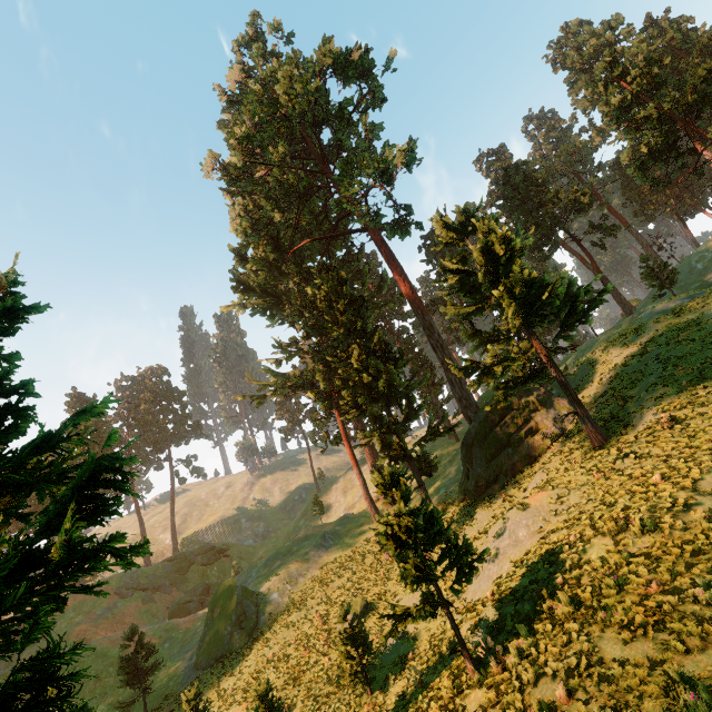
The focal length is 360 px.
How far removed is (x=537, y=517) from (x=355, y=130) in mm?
38374

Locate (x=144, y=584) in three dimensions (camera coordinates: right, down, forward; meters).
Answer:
(-28.71, 30.97, 48.22)

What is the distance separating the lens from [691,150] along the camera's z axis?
3089cm

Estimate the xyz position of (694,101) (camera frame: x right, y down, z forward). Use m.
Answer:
(25.28, -18.97, 26.56)

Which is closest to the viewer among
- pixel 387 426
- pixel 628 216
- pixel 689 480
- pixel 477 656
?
pixel 477 656

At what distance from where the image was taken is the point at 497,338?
2209 cm

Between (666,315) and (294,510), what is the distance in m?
62.5

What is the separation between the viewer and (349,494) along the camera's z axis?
196ft

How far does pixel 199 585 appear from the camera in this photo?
48.1 metres

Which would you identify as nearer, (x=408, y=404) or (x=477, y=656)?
(x=477, y=656)

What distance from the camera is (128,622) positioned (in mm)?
42688

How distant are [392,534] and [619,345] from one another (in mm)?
27537

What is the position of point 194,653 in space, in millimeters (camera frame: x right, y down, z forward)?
(-13889, 25535, 30547)

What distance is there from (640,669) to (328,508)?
5771 cm

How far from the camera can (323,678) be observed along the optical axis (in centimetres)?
1794

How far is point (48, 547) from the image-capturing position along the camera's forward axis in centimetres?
322

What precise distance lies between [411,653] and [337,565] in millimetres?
17439

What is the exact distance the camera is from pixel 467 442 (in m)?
28.1

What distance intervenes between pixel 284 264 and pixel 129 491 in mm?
41072

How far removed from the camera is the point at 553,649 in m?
8.49

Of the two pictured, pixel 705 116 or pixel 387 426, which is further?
pixel 705 116

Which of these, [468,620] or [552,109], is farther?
[552,109]

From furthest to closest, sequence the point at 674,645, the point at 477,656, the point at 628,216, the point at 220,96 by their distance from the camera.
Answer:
the point at 628,216, the point at 220,96, the point at 477,656, the point at 674,645
